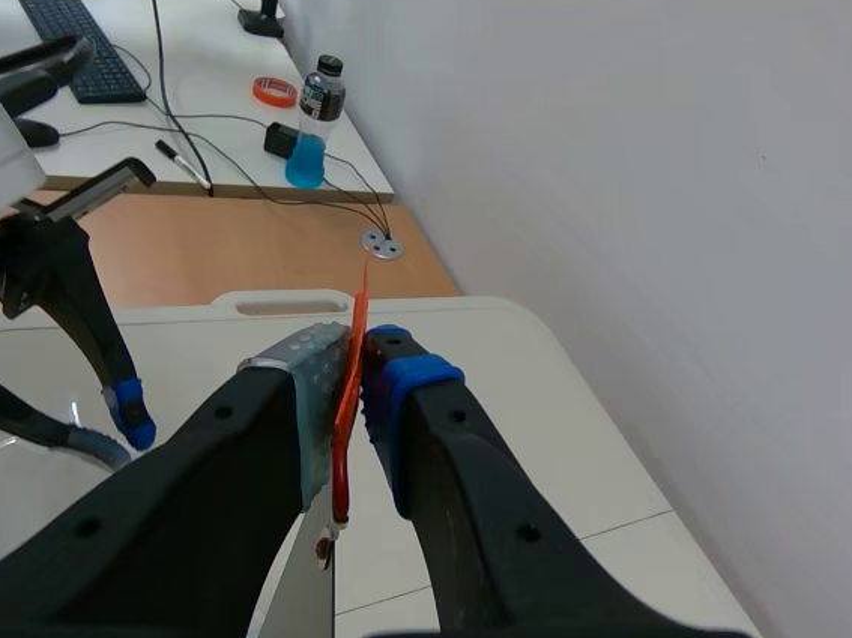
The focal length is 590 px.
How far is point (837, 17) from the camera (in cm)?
49.4
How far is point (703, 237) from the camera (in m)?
0.615
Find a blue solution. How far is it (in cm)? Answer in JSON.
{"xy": [307, 164], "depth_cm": 102.9}
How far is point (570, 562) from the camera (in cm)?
6.1
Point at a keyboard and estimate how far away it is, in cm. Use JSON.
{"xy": [56, 15], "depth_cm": 114.4}
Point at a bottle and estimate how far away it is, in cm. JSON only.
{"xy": [323, 90], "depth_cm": 92.7}
